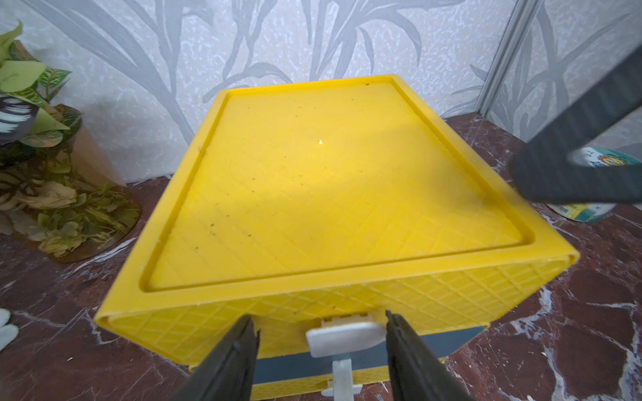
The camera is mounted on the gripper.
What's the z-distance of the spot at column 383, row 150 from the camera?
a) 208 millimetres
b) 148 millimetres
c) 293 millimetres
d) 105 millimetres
b) 148 millimetres
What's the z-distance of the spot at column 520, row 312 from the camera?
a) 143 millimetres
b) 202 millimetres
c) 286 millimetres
c) 286 millimetres
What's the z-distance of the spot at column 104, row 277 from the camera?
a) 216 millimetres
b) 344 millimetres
b) 344 millimetres
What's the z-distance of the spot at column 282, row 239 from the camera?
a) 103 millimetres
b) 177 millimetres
a) 103 millimetres
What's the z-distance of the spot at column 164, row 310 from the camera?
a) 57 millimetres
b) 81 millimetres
b) 81 millimetres
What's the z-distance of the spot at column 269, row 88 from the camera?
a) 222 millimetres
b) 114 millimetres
a) 222 millimetres
